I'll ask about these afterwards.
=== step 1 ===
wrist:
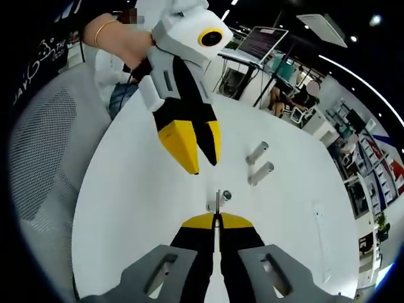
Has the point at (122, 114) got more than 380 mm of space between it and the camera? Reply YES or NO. NO
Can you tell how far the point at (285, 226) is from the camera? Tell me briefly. Estimated at 234 mm.
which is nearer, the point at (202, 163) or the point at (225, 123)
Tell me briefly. Pretty sure it's the point at (202, 163).
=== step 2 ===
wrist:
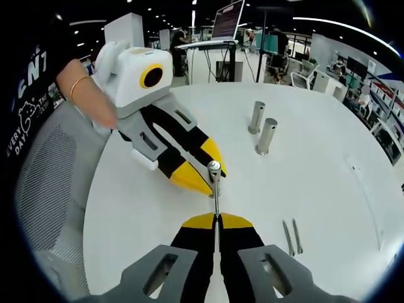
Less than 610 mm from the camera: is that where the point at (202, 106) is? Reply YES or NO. YES
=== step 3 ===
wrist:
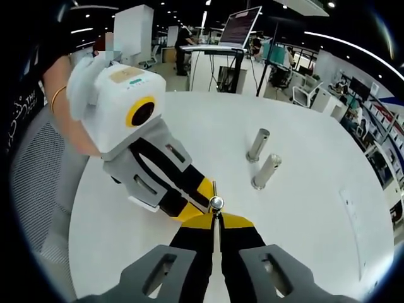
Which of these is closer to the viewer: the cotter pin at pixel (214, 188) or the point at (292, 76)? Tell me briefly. Pretty sure it's the cotter pin at pixel (214, 188).
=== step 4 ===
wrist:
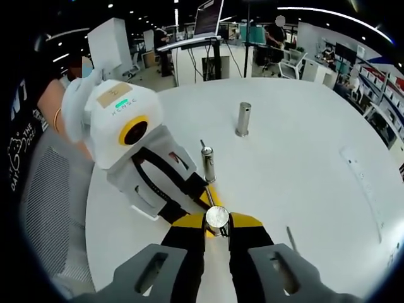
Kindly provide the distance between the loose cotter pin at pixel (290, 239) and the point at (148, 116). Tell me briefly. Straight line: 210 mm.
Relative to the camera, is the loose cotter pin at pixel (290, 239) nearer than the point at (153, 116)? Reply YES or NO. NO
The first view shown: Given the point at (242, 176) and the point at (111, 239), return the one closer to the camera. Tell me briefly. the point at (111, 239)
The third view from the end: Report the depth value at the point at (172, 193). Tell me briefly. It's 178 mm away.
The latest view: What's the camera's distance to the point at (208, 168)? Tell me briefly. The depth is 168 mm.
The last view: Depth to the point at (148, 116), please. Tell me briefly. Depth: 83 mm.
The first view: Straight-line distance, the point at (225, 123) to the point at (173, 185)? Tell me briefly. Roughly 241 mm in a straight line.
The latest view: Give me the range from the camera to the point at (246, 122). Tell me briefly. It's 230 mm away.
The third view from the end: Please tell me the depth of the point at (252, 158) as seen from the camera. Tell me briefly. Depth: 219 mm.
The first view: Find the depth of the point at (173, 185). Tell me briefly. 216 mm.
